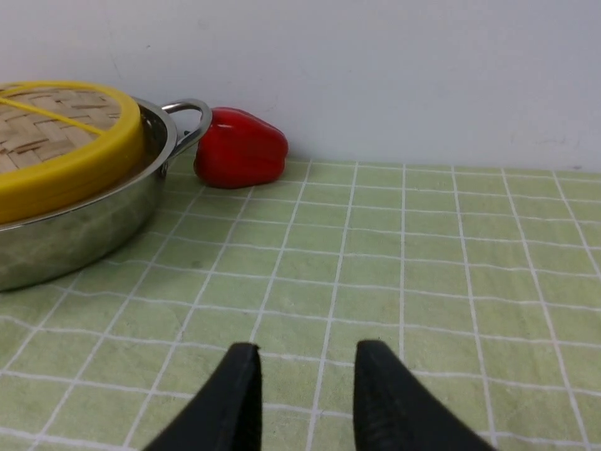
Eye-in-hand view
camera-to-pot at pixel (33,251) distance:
372 millimetres
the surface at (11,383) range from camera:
328 millimetres
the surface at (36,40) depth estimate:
577 millimetres
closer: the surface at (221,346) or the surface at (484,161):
the surface at (221,346)
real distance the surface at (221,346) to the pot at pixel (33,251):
141 millimetres
